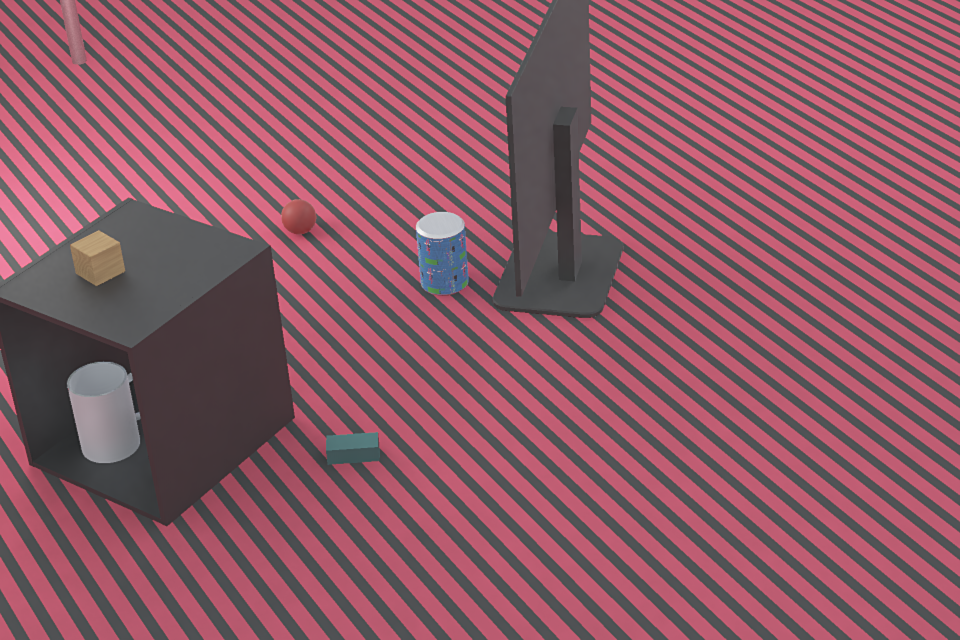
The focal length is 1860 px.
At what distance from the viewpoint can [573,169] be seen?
2.74 m

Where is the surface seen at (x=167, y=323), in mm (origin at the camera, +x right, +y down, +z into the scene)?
(-389, 4, 2312)

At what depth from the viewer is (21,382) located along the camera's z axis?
248.1 centimetres

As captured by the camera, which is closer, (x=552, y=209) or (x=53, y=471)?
(x=53, y=471)

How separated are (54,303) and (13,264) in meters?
0.66

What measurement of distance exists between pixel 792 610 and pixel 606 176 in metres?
1.07

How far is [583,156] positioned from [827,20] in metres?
0.68

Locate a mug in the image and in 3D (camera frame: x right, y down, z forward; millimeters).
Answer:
(104,411), at (-503, 122, 2485)

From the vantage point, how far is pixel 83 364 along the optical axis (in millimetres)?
2575

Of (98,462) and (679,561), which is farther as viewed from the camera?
(98,462)

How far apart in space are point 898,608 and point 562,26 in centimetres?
98.0

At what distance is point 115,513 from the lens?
2458mm

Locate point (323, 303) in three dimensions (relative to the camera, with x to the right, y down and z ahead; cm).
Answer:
(-24.0, -2.5, 284.2)

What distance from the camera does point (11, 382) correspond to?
2.47 m

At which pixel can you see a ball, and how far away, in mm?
(298, 216), 2974 mm

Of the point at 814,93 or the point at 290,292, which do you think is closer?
the point at 290,292

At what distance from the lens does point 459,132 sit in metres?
3.26

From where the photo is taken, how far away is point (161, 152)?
326.3 centimetres

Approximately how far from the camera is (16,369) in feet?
8.09
